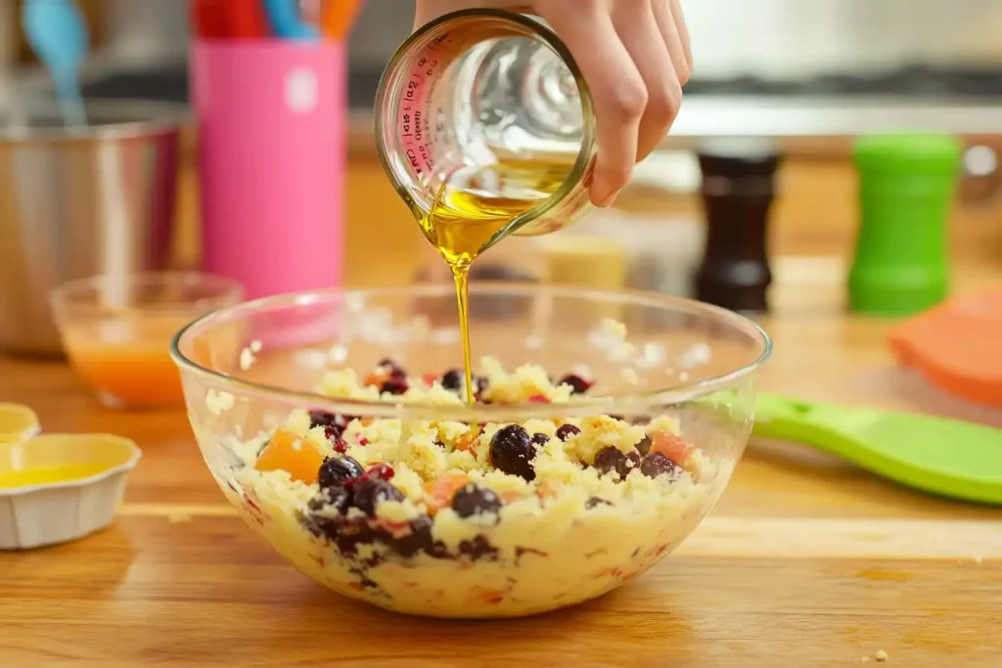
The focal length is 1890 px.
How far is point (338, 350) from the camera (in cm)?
91.5
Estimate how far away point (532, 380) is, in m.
0.810
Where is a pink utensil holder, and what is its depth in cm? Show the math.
Position in the image: (272, 162)
Endpoints: (265, 40), (278, 292)
Span in pixels = sqrt((278 - 265)^2 + (292 - 40)^2) = 252 px
Physical span ≈ 14.6 cm
Depth = focal length * physical span / span in pixels = 1890 * 14.6 / 252 = 109.5 cm
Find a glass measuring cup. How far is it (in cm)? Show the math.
Position in the image: (487, 113)
Endpoints: (387, 67), (593, 163)
Span in pixels = sqrt((593 - 387)^2 + (163 - 67)^2) = 227 px
Physical span ≈ 9.3 cm
Depth = focal length * physical span / span in pixels = 1890 * 9.3 / 227 = 77.4 cm
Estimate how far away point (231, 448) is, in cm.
73.2
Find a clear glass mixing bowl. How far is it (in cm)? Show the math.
Position in the image: (476, 448)
Endpoints: (196, 435), (745, 440)
Span in pixels = sqrt((745 - 196)^2 + (440 - 435)^2) = 549 px
Physical span ≈ 21.0 cm
Depth = focal length * physical span / span in pixels = 1890 * 21.0 / 549 = 72.3 cm
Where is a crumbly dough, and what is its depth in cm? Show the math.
Position in the image: (489, 547)
Endpoints: (233, 503), (709, 507)
Span in pixels = sqrt((709 - 233)^2 + (507 - 503)^2) = 476 px
Physical span ≈ 17.5 cm
Depth = focal length * physical span / span in pixels = 1890 * 17.5 / 476 = 69.5 cm
